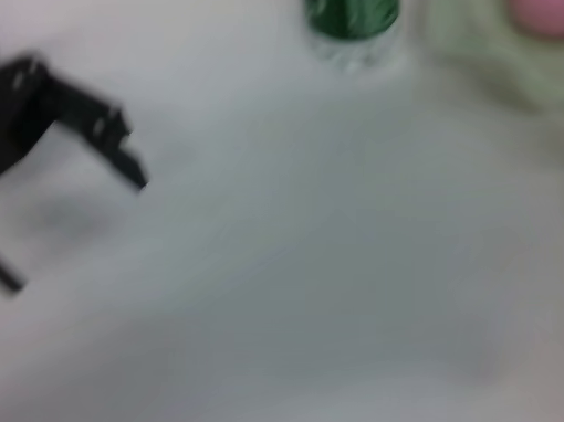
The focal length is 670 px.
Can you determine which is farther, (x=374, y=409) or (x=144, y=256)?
(x=144, y=256)

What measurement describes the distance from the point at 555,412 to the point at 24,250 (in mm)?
291

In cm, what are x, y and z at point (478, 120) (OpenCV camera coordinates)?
(11.5, -5.3, 38.9)

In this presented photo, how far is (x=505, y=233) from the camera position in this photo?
35.2cm

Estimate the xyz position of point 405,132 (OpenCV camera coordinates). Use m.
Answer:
(0.073, -0.047, 0.392)

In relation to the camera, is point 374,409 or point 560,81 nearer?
point 374,409

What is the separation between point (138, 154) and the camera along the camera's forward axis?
16.14 inches

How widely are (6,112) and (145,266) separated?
11.2 cm

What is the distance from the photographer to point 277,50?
1.434ft

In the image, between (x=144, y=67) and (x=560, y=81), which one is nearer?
(x=560, y=81)

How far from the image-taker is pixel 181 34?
0.455 metres

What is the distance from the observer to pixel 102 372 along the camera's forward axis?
34.4 cm

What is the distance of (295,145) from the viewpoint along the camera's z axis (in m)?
0.398

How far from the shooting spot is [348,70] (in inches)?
16.60

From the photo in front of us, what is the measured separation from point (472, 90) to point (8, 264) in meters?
0.286

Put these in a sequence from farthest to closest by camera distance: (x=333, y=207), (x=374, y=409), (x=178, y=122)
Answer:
(x=178, y=122) → (x=333, y=207) → (x=374, y=409)

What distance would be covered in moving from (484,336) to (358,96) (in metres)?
0.165

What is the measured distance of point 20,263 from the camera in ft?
1.255

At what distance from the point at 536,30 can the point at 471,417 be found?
0.746 ft

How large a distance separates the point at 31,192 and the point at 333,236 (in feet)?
0.597

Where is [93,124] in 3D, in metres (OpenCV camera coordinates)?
(-0.086, -0.040, 0.314)

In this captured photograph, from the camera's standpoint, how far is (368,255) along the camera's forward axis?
1.168 ft

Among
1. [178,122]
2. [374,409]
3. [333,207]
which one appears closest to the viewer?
[374,409]
